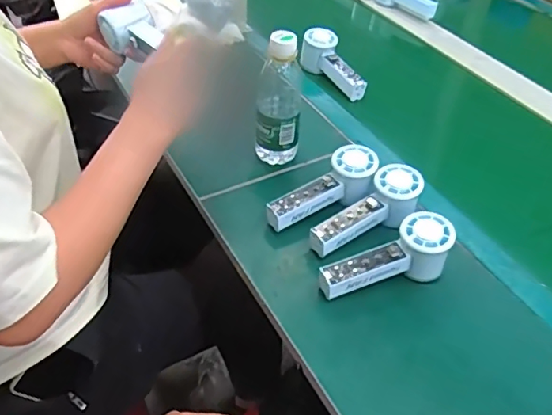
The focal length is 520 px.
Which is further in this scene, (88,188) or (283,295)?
(283,295)

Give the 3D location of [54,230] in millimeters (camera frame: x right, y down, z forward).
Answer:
(-196, 21, 458)

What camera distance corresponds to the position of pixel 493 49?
4.606 ft

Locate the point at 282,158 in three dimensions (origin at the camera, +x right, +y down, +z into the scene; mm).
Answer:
(10, -70, 737)

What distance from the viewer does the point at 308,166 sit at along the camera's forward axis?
727 mm

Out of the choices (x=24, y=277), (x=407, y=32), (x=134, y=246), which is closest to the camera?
(x=24, y=277)

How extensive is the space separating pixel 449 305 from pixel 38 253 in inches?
16.52

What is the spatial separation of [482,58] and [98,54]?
70.9 centimetres

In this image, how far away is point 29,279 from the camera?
42.9 cm

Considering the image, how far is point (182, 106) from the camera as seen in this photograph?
57.8cm

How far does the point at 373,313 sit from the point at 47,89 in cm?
42.6

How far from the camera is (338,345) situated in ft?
1.77

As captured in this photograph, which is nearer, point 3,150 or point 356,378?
point 3,150

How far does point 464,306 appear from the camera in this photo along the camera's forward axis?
57.0 centimetres

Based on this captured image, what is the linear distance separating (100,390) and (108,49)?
45.8 cm

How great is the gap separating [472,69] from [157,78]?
0.70m

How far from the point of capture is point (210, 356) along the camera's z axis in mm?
1296

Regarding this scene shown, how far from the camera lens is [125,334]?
68.9 cm

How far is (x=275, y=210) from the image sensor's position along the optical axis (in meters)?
0.61

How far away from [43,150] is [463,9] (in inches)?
49.76

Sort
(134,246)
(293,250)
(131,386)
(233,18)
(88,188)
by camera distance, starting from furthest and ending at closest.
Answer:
(233,18) > (134,246) > (131,386) > (293,250) > (88,188)

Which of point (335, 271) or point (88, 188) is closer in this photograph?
point (88, 188)

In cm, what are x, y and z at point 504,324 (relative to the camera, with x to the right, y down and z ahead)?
(24.4, 12.4, 55.2)
